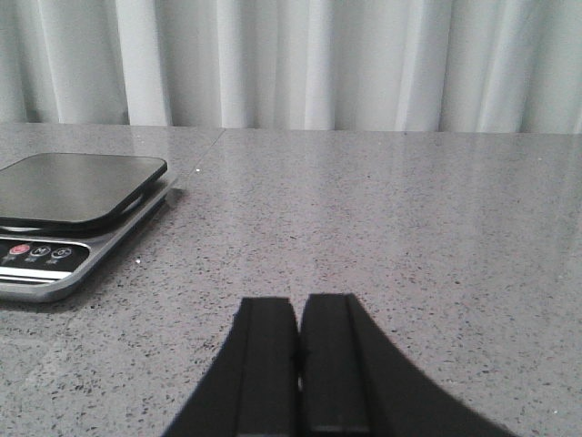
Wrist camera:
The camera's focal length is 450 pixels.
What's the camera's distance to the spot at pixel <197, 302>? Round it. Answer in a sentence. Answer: The spot at pixel <197, 302> is at a depth of 28cm.
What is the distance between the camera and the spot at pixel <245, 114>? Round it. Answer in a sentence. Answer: The estimated depth of the spot at pixel <245, 114> from the camera is 70cm.
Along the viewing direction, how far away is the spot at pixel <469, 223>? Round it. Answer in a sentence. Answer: Along the camera's viewing axis, the spot at pixel <469, 223> is 39cm out.
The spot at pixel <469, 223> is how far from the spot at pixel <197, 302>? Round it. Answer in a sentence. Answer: The vector from the spot at pixel <197, 302> to the spot at pixel <469, 223> has a length of 25cm.
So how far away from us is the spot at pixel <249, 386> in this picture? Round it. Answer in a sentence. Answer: Measured from the camera, the spot at pixel <249, 386> is 7cm away.
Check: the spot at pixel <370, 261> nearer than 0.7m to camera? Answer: yes
